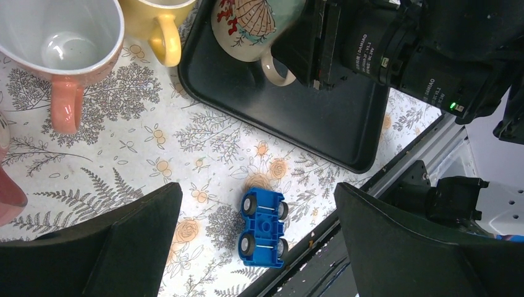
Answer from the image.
I need to line up with the coral-print mug at (x=249, y=21). How far sideways? Answer in inches.
Answer:
Left 0.5 inches.
Gripper tips nearest to the pink mug at (x=13, y=198) or the black tray at (x=328, y=120)?
Answer:
The pink mug.
If the end effector travels 5 inches straight along where it's pointed, does it stop short of the coral-print mug at (x=249, y=21)? Yes or no?
Answer:
Yes.
